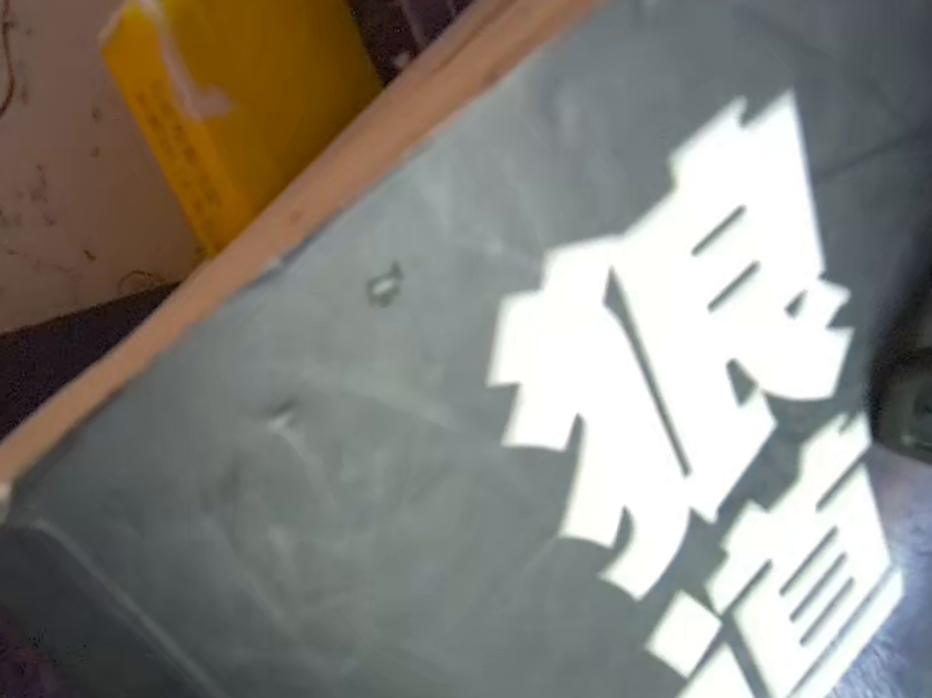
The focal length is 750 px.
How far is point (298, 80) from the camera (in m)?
0.11
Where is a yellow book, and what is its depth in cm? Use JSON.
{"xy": [236, 55], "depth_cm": 10.7}
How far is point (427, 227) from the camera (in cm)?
7.1
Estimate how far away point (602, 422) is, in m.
0.09
